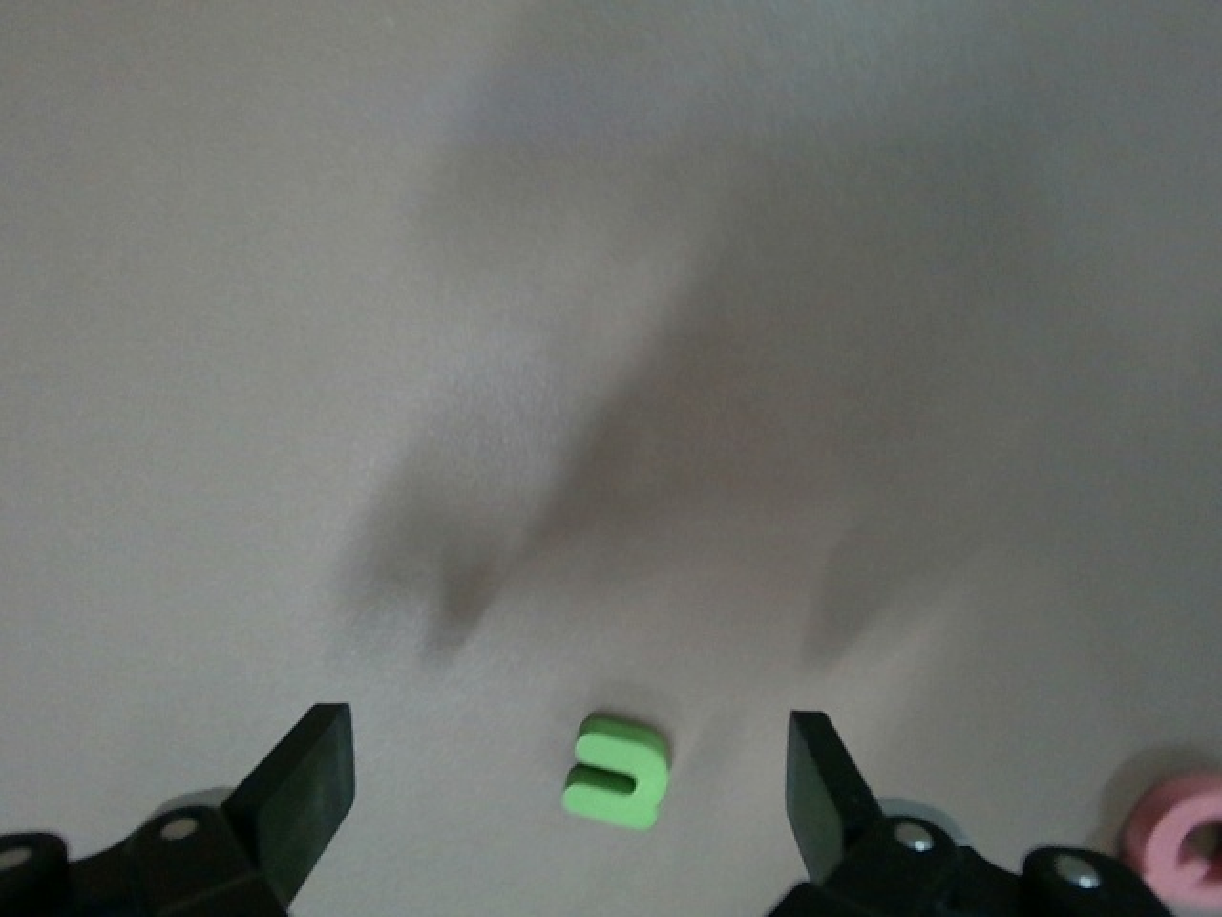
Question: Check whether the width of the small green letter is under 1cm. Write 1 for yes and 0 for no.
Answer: 0

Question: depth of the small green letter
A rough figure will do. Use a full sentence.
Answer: The distance between the camera and the small green letter comes out to 18cm.

